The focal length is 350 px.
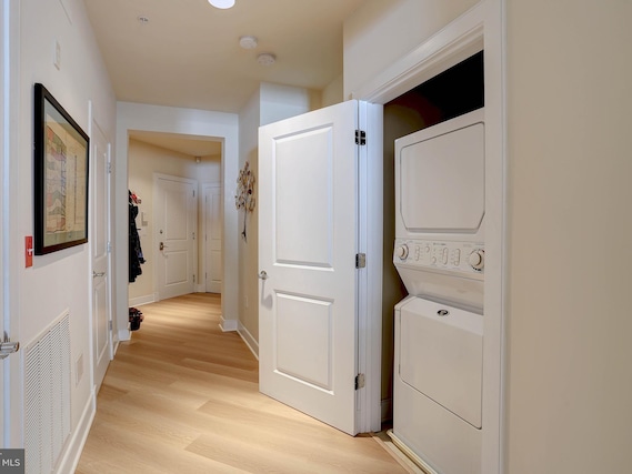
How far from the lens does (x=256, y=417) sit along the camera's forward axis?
2.24m

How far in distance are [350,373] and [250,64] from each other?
8.17 feet

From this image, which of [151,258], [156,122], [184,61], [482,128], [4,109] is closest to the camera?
[4,109]

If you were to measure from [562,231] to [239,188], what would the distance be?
3.33 metres

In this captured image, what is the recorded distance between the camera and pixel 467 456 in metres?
1.54

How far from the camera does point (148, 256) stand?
5612mm

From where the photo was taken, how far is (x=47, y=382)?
1.37 metres

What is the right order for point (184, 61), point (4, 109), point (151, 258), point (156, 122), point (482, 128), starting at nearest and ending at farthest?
point (4, 109) < point (482, 128) < point (184, 61) < point (156, 122) < point (151, 258)

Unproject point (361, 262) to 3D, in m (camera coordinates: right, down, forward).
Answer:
(0.27, 0.15, 2.06)

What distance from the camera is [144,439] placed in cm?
198

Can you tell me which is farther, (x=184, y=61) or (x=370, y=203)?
(x=184, y=61)

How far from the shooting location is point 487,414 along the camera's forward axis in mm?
1267

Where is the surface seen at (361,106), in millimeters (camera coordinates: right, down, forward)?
(265, -774, 2055)

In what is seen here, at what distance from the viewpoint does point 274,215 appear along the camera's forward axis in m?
2.49

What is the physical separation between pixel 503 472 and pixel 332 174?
62.8 inches

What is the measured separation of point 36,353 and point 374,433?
1800mm

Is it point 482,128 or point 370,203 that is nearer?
point 482,128

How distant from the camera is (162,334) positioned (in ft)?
13.0

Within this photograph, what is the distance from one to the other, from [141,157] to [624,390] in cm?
599

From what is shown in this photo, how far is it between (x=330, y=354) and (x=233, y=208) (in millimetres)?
2403

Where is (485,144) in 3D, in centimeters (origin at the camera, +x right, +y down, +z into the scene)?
(61, -33, 127)

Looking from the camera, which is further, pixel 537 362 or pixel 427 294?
pixel 427 294

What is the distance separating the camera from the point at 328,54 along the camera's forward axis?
2716mm
